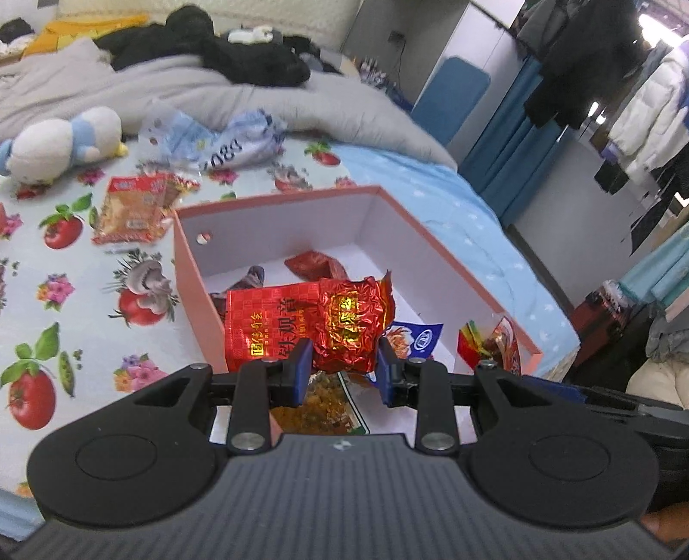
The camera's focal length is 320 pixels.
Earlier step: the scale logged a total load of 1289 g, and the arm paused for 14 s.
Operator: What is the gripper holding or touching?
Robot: It is holding a shiny red packet with gold markings.
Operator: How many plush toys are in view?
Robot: One
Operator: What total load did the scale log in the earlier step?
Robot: The scale logged a total load of 1289 g.
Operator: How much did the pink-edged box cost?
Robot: The photo can't show what the box cost, so I can't tell.
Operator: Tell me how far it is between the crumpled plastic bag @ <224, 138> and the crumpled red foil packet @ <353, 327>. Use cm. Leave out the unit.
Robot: 50.1
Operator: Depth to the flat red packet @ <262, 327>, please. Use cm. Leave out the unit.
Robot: 16.3
